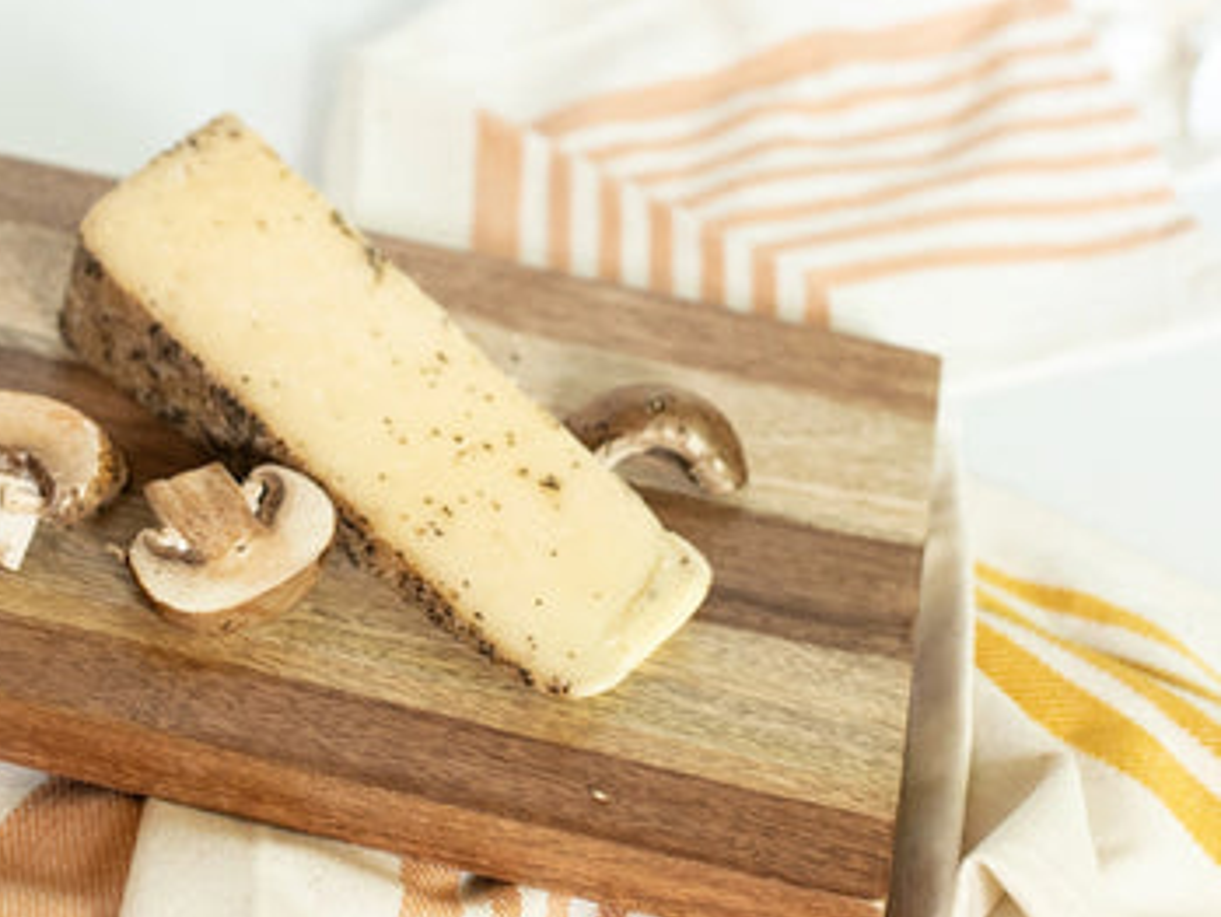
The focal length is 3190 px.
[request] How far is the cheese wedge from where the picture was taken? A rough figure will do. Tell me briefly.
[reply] Its depth is about 65 cm.
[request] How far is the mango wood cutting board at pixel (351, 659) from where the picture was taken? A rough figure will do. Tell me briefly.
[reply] Its depth is about 63 cm.
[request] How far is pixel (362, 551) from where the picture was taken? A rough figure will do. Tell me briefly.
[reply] Its depth is about 64 cm.
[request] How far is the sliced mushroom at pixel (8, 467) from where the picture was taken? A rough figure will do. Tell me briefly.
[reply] Its depth is about 64 cm.
